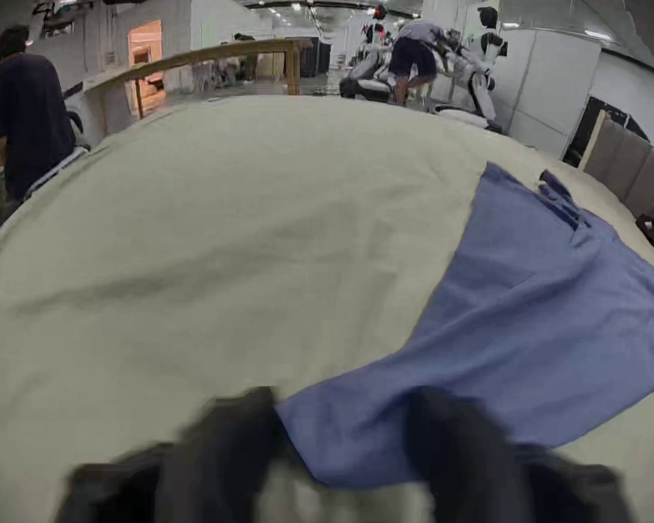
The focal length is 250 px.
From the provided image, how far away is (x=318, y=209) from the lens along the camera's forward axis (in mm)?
223

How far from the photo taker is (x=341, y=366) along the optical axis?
124 mm

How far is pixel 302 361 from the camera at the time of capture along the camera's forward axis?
0.410 ft

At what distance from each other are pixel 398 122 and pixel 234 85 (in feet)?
20.63

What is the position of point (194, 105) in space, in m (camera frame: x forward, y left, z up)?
(0.725, 0.484, 0.568)

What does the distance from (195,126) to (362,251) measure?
1.708 feet

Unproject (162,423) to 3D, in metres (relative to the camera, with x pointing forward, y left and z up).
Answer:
(0.092, 0.085, -0.079)

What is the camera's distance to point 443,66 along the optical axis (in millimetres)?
2186

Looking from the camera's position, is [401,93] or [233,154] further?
[401,93]

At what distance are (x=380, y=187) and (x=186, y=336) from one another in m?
0.23

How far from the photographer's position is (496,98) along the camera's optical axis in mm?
2547

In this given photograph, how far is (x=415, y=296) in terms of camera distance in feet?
0.52

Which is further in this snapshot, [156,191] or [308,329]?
[156,191]

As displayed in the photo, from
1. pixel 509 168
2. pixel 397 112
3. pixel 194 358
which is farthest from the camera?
pixel 397 112

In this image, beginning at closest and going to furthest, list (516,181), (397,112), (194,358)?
1. (194,358)
2. (516,181)
3. (397,112)

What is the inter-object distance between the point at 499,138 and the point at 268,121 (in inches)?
30.96

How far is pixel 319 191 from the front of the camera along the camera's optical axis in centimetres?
24.9

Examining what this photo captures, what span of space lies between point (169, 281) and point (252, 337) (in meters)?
0.08

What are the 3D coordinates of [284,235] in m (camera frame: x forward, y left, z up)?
(0.194, 0.033, 0.021)

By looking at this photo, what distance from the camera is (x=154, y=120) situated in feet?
1.99

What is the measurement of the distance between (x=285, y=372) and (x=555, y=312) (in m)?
0.21

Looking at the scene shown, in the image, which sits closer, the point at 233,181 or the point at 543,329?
the point at 543,329

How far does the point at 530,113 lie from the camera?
2021 mm
